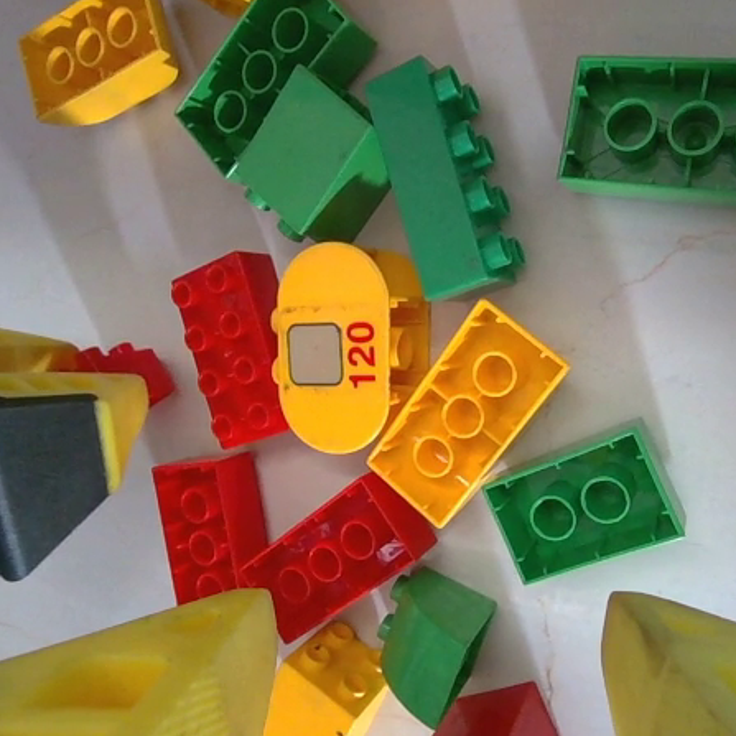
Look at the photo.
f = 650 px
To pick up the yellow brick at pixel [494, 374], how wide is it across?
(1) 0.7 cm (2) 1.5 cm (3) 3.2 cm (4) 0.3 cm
3
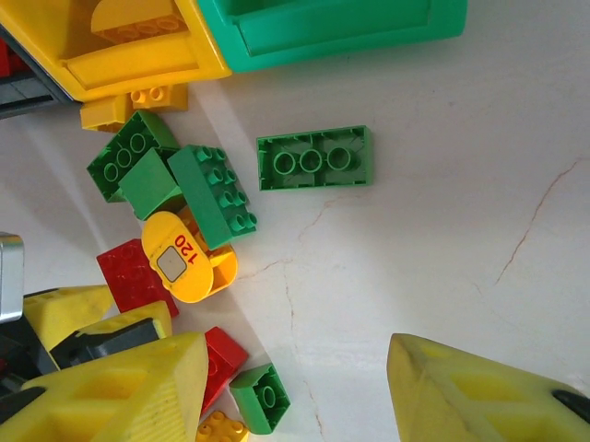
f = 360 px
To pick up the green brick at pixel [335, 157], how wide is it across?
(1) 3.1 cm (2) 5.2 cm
1
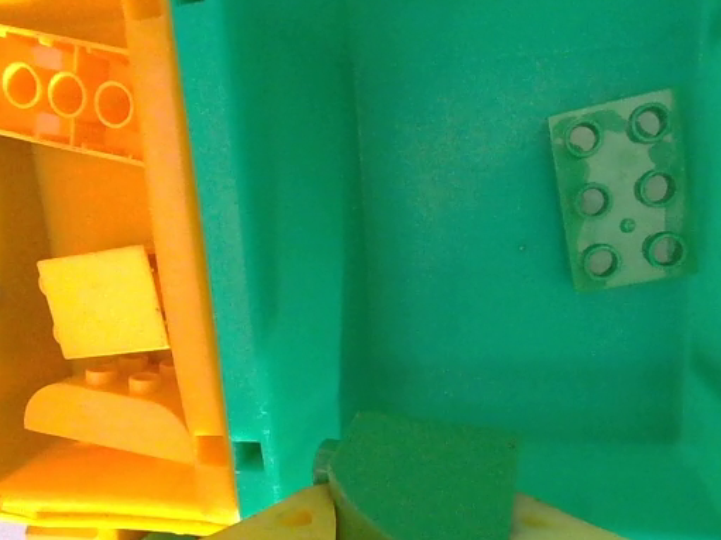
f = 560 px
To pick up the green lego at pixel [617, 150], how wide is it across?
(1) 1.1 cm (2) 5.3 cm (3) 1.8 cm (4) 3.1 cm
4
